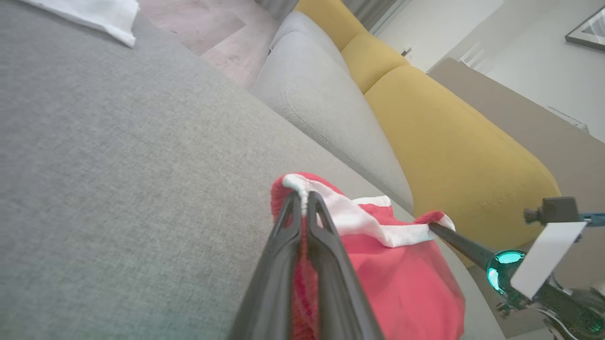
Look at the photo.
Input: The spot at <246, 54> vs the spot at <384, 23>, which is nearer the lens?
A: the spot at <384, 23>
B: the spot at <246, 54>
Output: B
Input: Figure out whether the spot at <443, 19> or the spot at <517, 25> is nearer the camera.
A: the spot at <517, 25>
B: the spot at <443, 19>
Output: A
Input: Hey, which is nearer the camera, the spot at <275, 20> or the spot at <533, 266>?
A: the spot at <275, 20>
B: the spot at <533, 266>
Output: B
